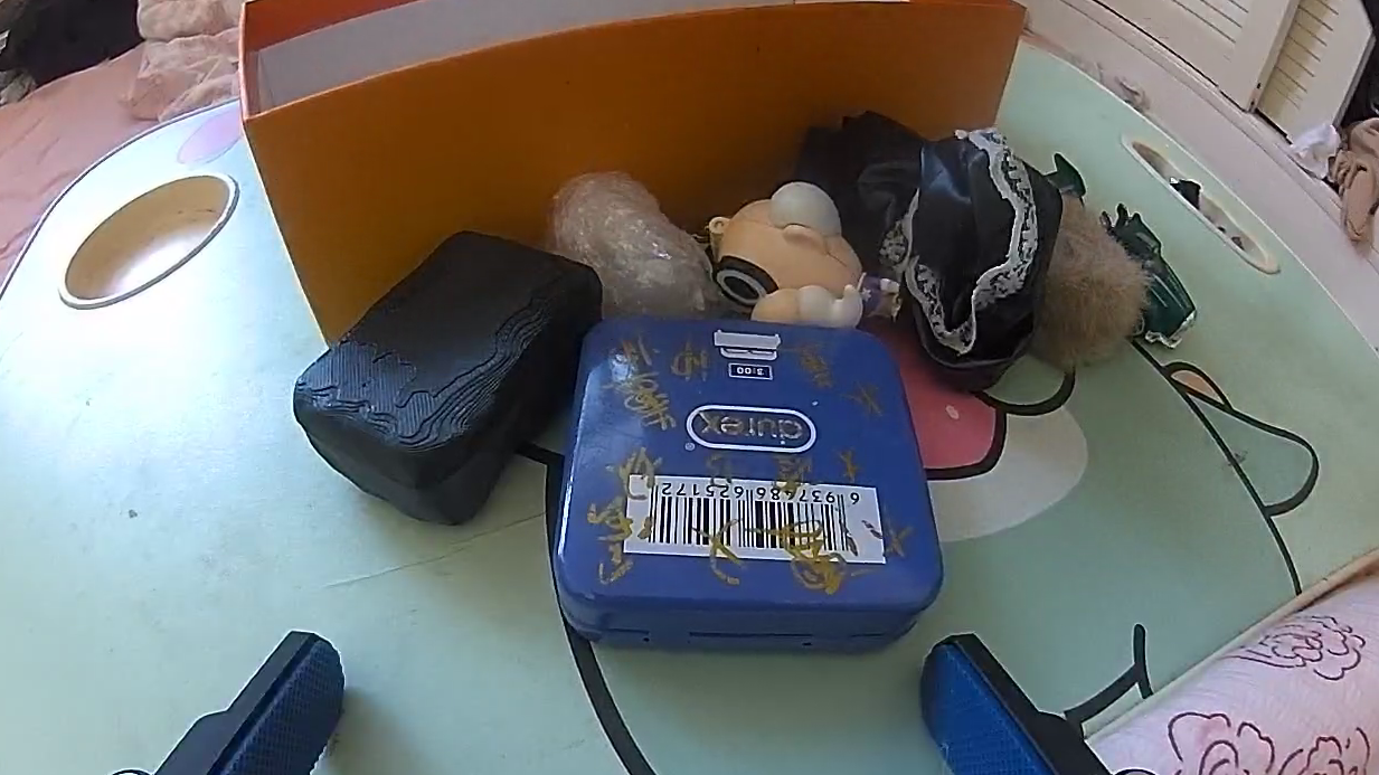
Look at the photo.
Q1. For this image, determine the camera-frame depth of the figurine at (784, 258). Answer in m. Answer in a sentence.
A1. The distance from the camera to the figurine at (784, 258) is 0.141 m.

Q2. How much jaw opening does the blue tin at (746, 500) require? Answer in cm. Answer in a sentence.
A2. A gripper closing on the blue tin at (746, 500) needs an opening of about 6.1 cm.

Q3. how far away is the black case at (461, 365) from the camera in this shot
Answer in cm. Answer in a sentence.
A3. The camera is separated from the black case at (461, 365) by 12.2 cm.

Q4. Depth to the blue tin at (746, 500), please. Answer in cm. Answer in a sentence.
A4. The depth of the blue tin at (746, 500) is 10.9 cm.

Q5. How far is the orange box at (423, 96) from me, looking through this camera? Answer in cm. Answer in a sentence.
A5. The orange box at (423, 96) lies at roughly 12.1 cm from the camera.

